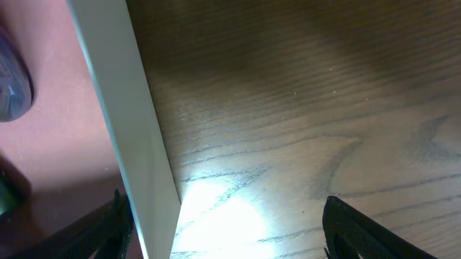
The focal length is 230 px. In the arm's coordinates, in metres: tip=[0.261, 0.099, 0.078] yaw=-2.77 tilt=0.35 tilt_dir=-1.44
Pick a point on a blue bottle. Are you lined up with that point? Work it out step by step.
Blue bottle: at (16, 93)
Going straight down, the gripper lands at: (218, 162)
Gap right in the image ≈ -0.136 m
Gap up in the image ≈ 0.053 m
Image right, in the arm's axes = (cos(yaw), sin(yaw)) = (cos(-2.77), sin(-2.77)) = (-0.932, -0.363)
Image up, in the arm's axes = (-sin(yaw), cos(yaw)) = (0.363, -0.932)
Move = gap right · image right + gap up · image up = -0.136 · (-0.932, -0.363) + 0.053 · (0.363, -0.932) = (0.146, 0.000) m
Target = tip + move = (0.261, 0.099) + (0.146, 0.000) = (0.407, 0.099) m
Length of the move = √(0.146² + 0.000²) = 0.146 m
Lined up (within 0.02 m)? 0.146 ≥ 0.02, so no
